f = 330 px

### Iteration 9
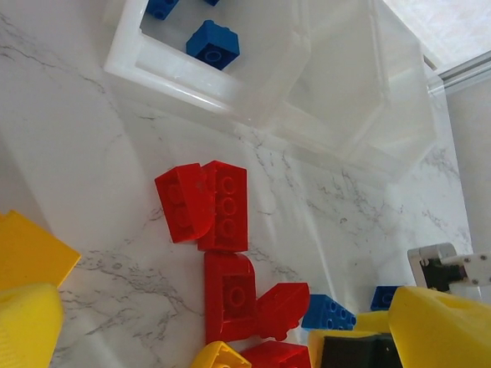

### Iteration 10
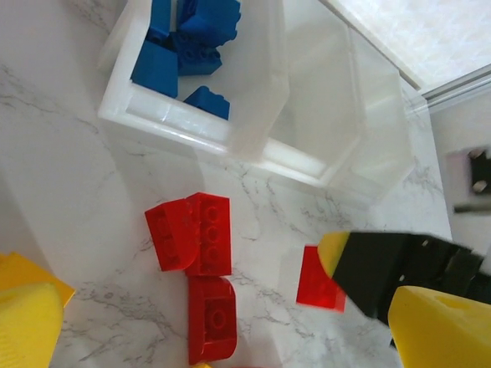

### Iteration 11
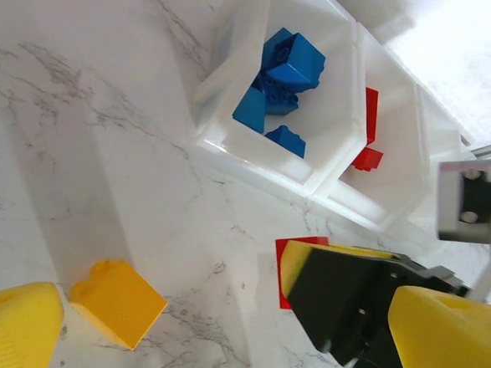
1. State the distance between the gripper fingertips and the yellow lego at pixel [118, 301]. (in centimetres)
10.2
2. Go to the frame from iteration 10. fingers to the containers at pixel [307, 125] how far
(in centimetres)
32.3
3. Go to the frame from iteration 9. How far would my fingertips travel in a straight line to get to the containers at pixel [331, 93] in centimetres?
31.5
